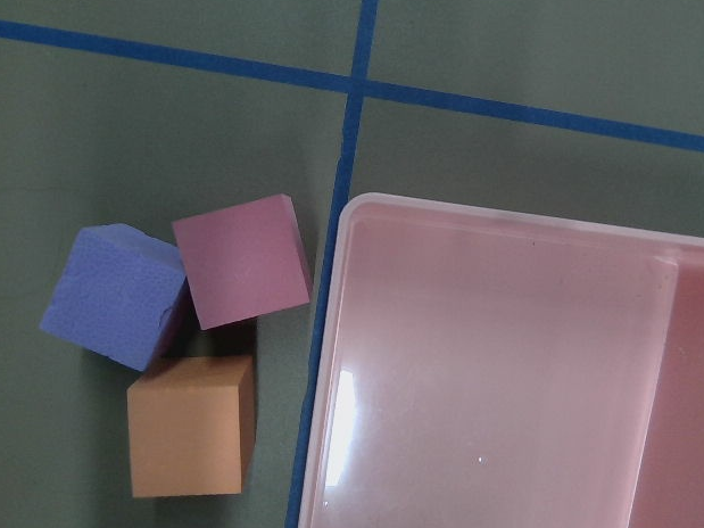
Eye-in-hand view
> Quick one: depth of the spot at (687, 285)? No need to be exact.
14 inches
> how far away is the spot at (176, 85) from the camera in this shot
No need to be exact.
13 inches
> distance camera the spot at (228, 366)
No need to be exact.
13 inches
> what depth is the spot at (580, 42) at
No need to be exact.
13 inches
> Tell me the distance between the spot at (687, 285) and the spot at (40, 450). No need to be exact.
17 inches
> What distance separates the spot at (40, 450) from the camera? No need to be exact.
14 inches
